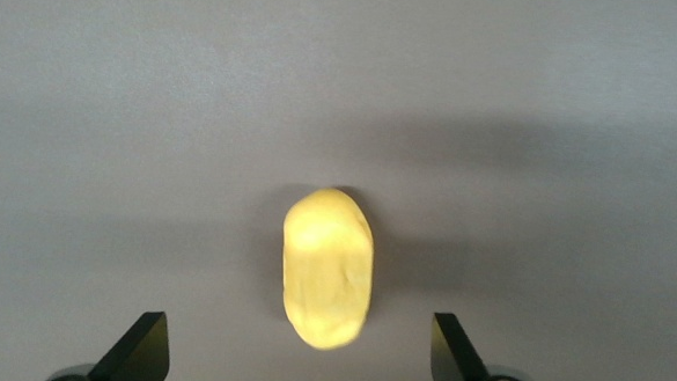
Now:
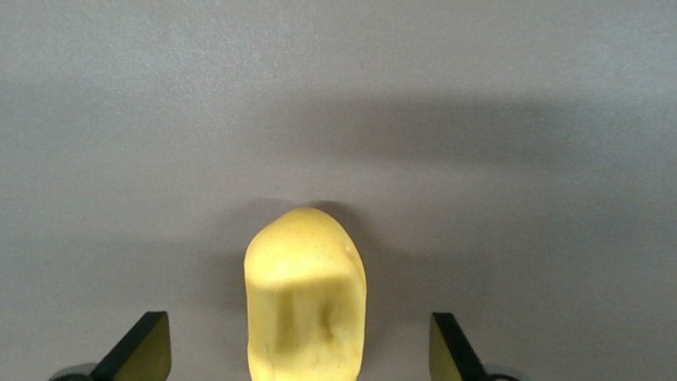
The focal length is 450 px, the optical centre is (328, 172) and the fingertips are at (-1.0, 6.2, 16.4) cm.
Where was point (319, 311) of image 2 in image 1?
[338, 263]
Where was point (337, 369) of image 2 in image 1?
[350, 305]
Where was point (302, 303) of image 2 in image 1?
[328, 255]
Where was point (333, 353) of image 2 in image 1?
[348, 292]
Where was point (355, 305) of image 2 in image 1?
[367, 259]
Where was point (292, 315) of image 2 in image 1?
[318, 264]
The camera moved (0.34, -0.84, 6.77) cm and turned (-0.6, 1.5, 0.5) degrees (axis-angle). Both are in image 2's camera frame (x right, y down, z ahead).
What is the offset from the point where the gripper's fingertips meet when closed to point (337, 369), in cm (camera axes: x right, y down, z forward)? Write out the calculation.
Match in image 1: (350, 305)
Lens distortion: small
With the camera's turn undone = (350, 305) rotated by (0.6, -1.5, -0.5) degrees = (339, 300)
Parallax in y = 300 - 369 = -69 px
Pixels from centre = 300 - 172 = 128 px
Depth = (focal length × move down - pixels from centre × move ahead) / parallax = (450 × (-0.84) - 128 × 6.77) / (-69) = (-378 - 866.56) / (-69) = -1244.56 / (-69) = 18.0 cm
Right of the camera = (x - centre x) × depth / focal length = (337 - 328) × 18.0 / 450 = 0.4 cm
Down from the camera = (y - centre y) × depth / focal length = (369 - 172) × 18.0 / 450 = 7.9 cm
From the fingertips = (right, down, depth) - fingertips = (0.4, 7.9, 18.0) - (-1.0, 6.2, 16.4) = (1.4, 1.7, 1.6) cm
Between the fingers? no
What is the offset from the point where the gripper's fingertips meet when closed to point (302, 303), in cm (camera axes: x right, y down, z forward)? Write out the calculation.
Match in image 1: (328, 255)
Lens distortion: small
With the camera's turn undone = (328, 255) rotated by (0.6, -1.5, -0.5) degrees = (317, 250)
Parallax in y = 250 - 303 = -53 px
Pixels from centre = 250 - 172 = 78 px
Depth = (focal length × move down - pixels from centre × move ahead) / parallax = (450 × (-0.84) - 78 × 6.77) / (-53) = (-378 - 528.06) / (-53) = -906.06 / (-53) = 17.1 cm
Right of the camera = (x - centre x) × depth / focal length = (302 - 328) × 17.1 / 450 = -1.0 cm
Down from the camera = (y - centre y) × depth / focal length = (303 - 172) × 17.1 / 450 = 5.0 cm
From the fingertips = (right, down, depth) - fingertips = (-1.0, 5.0, 17.1) - (-1.0, 6.2, 16.4) = (0.0, -1.2, 0.7) cm
Between the fingers? maybe
